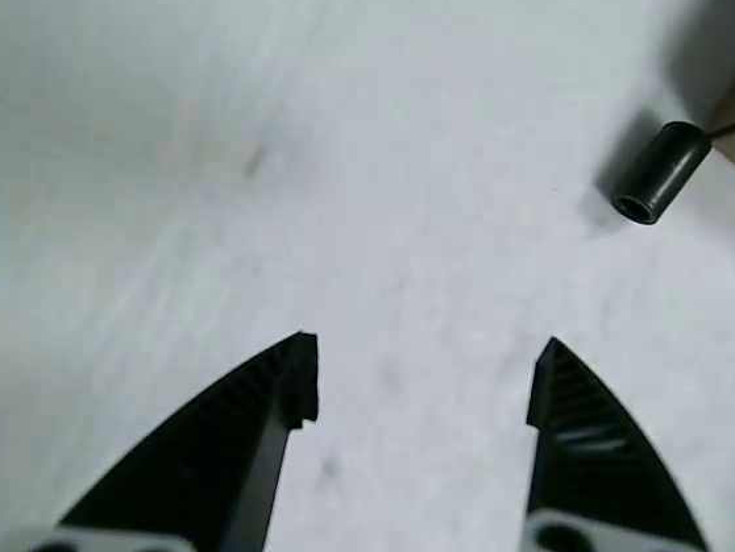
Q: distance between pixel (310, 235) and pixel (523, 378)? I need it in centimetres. Approximately 9.1 cm
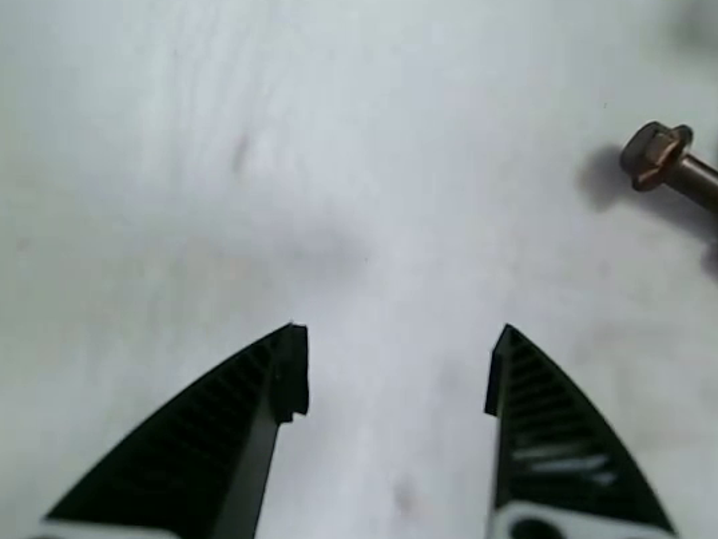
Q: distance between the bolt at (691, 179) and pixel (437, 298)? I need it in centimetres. Approximately 7.4 cm
